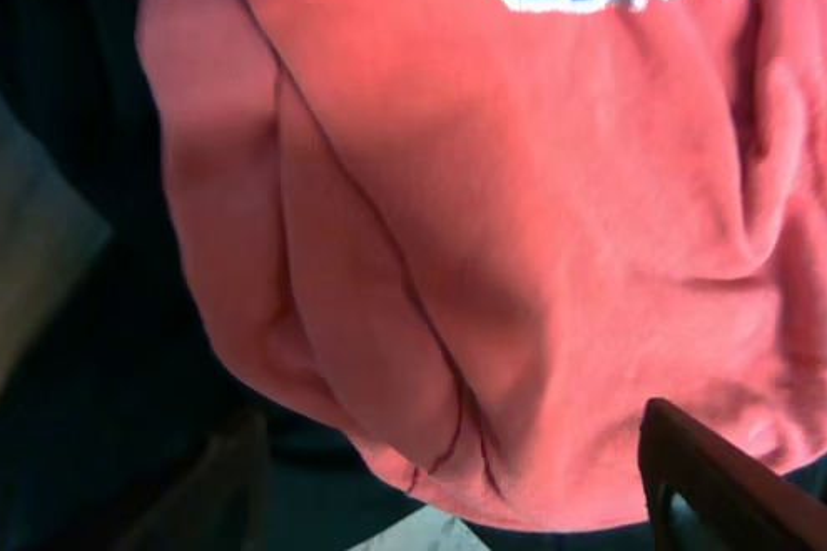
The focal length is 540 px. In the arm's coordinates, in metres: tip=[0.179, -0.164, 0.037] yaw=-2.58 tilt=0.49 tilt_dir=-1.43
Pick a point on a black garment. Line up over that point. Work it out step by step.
Black garment: pixel (117, 394)
Spot straight below the gripper: (431, 419)
Error right in the picture: about -0.069 m
Error up in the picture: about 0.001 m
Picture right, in the arm's axes = (cos(yaw), sin(yaw)) = (cos(-2.58), sin(-2.58)) = (-0.846, -0.533)
Picture up, in the arm's axes = (-sin(yaw), cos(yaw)) = (0.533, -0.846)
Move = error right * picture right + error up * picture up = -0.069 * (-0.846, -0.533) + 0.001 * (0.533, -0.846) = (0.059, 0.036) m
Target = tip + move = (0.179, -0.164) + (0.059, 0.036) = (0.238, -0.128) m
Length of the move = sqrt(0.059^2 + 0.036^2) = 0.069 m
Already lined up (within 0.02 m)? 0.069 >= 0.02, so no
